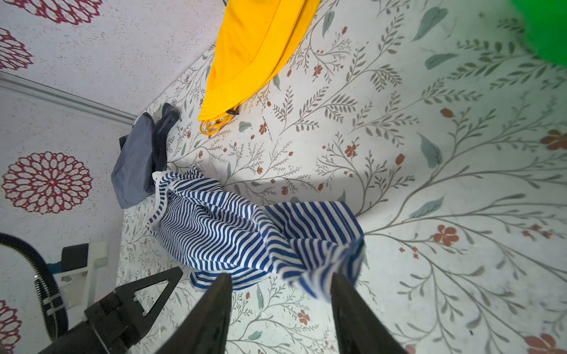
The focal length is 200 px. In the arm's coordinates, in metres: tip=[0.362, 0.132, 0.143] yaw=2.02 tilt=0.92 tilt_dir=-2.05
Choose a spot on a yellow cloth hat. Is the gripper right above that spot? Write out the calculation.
Yellow cloth hat: pixel (264, 27)
Where the gripper would land: (363, 254)
Gap right in the image ≈ -0.119 m
Gap up in the image ≈ 0.310 m
Image right, in the arm's axes = (cos(yaw), sin(yaw)) = (cos(2.02), sin(2.02)) = (-0.434, 0.901)
Image up, in the arm's axes = (-sin(yaw), cos(yaw)) = (-0.901, -0.434)
Move = gap right × image right + gap up × image up = -0.119 × (-0.434, 0.901) + 0.310 × (-0.901, -0.434) = (-0.228, -0.242) m
Target = tip + move = (0.362, 0.132) + (-0.228, -0.242) = (0.134, -0.110) m
Distance to move = √((-0.228)² + (-0.242)²) = 0.332 m
Lined up (within 0.02 m)? 0.332 ≥ 0.02, so no
